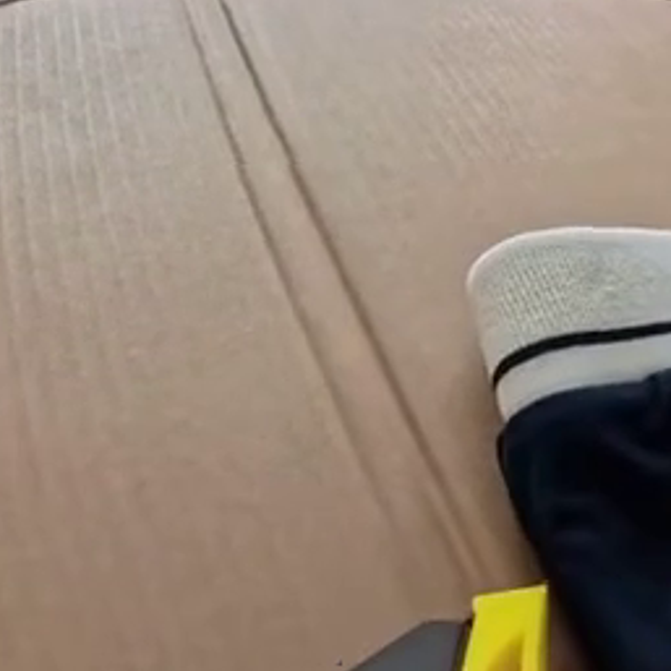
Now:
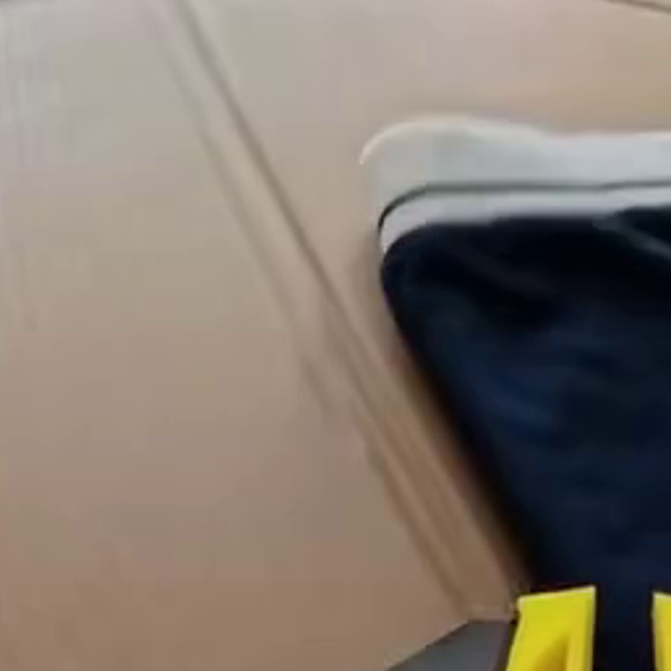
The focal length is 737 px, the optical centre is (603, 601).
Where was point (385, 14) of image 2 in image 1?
[473, 17]
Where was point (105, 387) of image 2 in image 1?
[125, 603]
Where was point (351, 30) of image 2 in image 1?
[432, 37]
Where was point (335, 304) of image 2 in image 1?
[424, 463]
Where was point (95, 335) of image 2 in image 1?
[106, 517]
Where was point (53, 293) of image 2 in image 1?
[48, 446]
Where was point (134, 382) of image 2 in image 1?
[163, 595]
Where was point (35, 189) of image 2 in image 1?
[23, 273]
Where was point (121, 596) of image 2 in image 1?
out of view
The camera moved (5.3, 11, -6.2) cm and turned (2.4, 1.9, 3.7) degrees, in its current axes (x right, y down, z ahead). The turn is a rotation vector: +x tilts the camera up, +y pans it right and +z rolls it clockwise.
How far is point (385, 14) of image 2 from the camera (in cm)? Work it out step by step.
Same point in image 1: (473, 17)
Lens distortion: too large to triangulate
Depth by eye ≈ 46.4 cm
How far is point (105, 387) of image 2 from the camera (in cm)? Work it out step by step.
Same point in image 1: (125, 603)
Lens distortion: too large to triangulate
Depth by eye ≈ 26.4 cm
